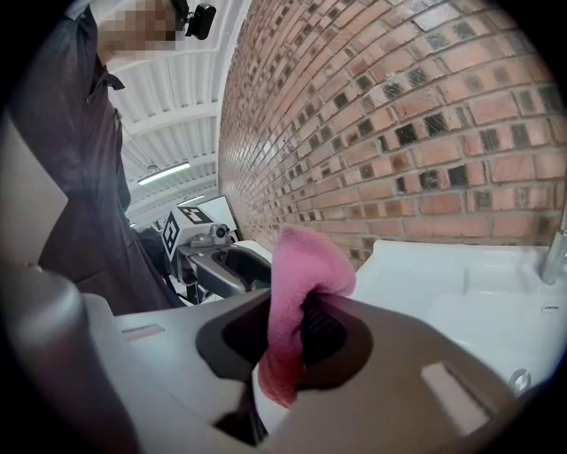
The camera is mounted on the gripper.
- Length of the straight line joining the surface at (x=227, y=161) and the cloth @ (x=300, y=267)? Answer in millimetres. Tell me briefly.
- The real-world distance between the surface at (x=227, y=161) and the cloth @ (x=300, y=267) is approximately 2305mm.
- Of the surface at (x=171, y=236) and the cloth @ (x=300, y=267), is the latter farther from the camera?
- no
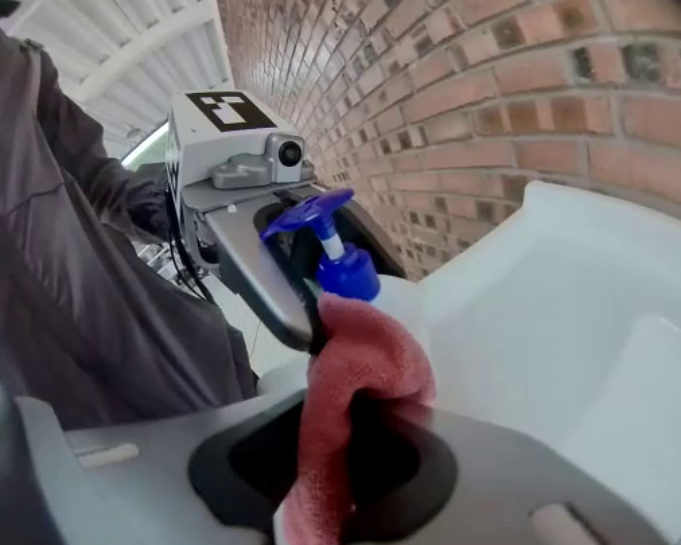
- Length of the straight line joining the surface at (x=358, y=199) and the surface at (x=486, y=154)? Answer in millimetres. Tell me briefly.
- The real-world distance between the surface at (x=358, y=199) and the surface at (x=486, y=154) is approximately 723mm.
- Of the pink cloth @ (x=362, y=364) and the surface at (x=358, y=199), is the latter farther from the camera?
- yes
